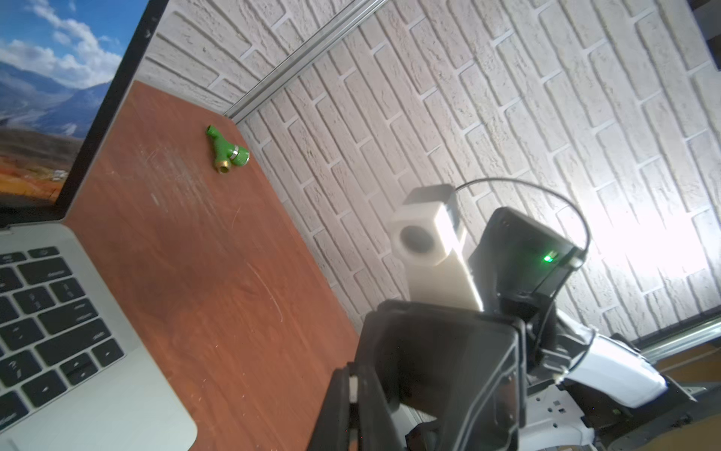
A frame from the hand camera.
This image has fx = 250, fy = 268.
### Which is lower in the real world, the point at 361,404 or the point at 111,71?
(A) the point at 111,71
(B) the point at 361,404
A

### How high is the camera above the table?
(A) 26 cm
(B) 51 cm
A

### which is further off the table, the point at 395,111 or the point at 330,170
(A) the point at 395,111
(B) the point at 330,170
A

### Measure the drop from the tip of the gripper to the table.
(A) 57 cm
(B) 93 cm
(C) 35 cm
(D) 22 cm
D

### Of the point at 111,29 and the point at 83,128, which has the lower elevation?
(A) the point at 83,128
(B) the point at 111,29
A

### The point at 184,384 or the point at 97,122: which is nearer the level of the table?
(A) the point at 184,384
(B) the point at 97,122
A

